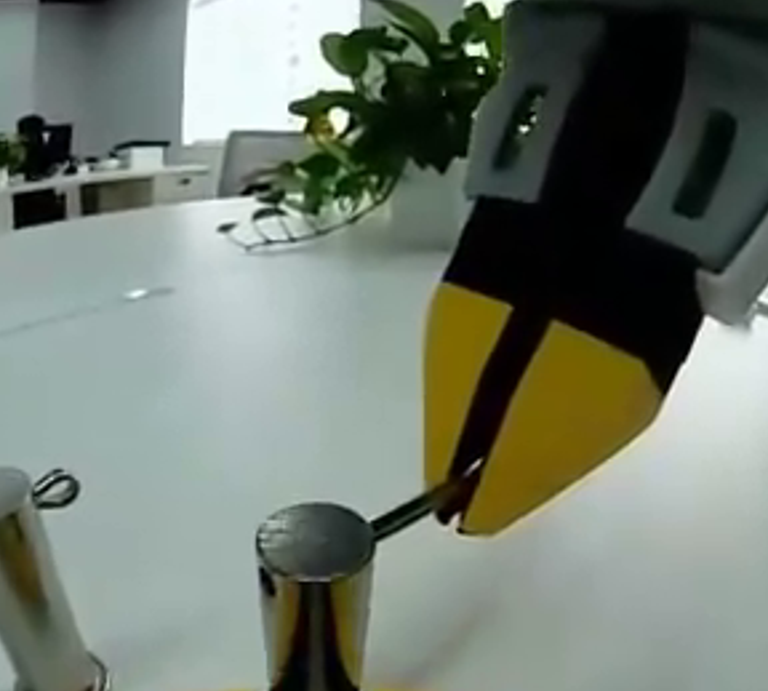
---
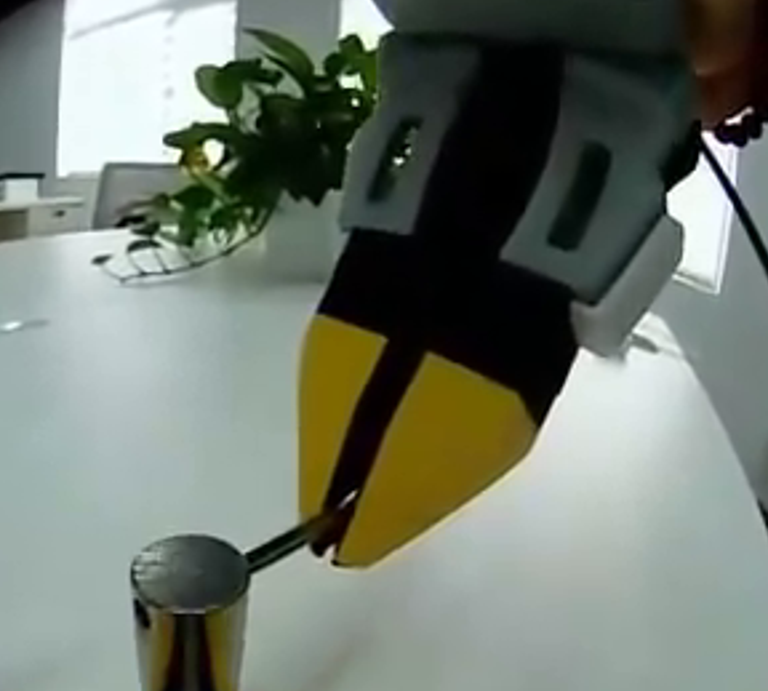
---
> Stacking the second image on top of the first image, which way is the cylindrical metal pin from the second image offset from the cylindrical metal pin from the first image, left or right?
left
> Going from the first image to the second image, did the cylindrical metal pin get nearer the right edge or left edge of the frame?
left edge
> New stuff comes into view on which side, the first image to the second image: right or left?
right
